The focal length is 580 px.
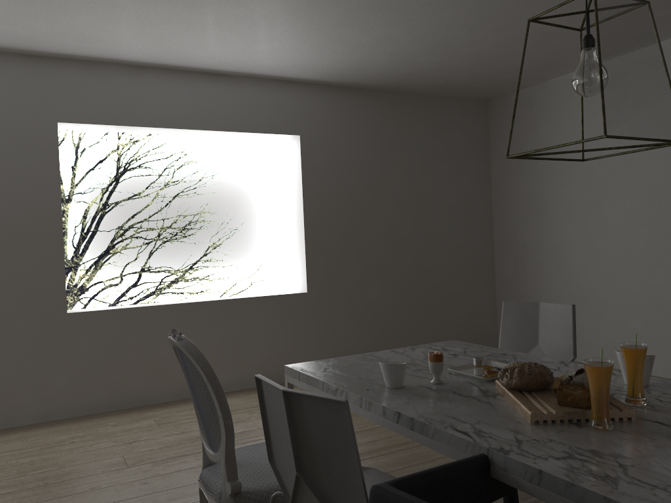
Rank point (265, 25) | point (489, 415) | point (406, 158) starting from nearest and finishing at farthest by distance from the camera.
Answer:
1. point (489, 415)
2. point (265, 25)
3. point (406, 158)

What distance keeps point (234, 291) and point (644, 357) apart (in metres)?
3.64

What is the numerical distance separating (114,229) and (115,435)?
162 cm

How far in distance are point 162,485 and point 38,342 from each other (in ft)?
5.45

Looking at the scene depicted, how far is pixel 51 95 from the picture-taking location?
381 cm

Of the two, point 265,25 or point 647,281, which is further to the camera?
point 647,281

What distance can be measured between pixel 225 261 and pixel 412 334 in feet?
5.76

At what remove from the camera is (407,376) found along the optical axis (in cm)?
204

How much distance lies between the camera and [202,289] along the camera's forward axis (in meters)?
4.67

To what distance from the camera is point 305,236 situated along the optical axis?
4664 millimetres

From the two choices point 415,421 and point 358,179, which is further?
point 358,179

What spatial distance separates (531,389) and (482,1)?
240 cm

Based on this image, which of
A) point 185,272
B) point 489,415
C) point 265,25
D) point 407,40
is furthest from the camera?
point 185,272

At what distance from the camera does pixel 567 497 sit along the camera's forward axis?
1118 mm

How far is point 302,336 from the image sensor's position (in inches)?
183

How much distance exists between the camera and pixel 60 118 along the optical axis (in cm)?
383

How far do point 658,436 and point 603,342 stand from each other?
3544mm

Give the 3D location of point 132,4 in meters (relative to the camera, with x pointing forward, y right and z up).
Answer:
(3.07, -1.08, 1.30)

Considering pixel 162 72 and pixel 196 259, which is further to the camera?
pixel 196 259

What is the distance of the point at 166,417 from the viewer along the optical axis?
3.73 meters

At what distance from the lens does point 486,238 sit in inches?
219

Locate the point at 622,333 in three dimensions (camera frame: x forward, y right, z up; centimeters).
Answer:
(444, 219, -63)

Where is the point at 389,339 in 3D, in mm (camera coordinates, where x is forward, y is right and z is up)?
(5026, 468, -762)
